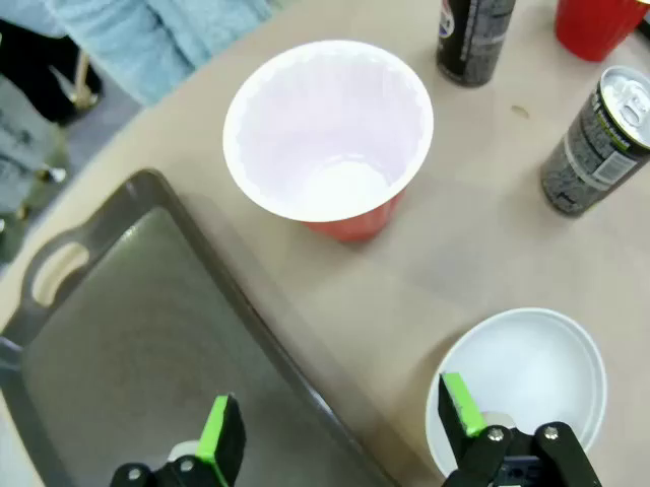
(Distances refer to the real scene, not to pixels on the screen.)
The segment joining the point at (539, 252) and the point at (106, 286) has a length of 0.330 metres.
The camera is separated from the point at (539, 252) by 0.242 metres.
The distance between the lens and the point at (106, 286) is 0.250 metres.
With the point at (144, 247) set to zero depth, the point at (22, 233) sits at 0.991 metres.
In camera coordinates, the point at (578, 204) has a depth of 0.218 metres.
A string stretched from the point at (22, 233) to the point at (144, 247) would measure 1.525 metres.
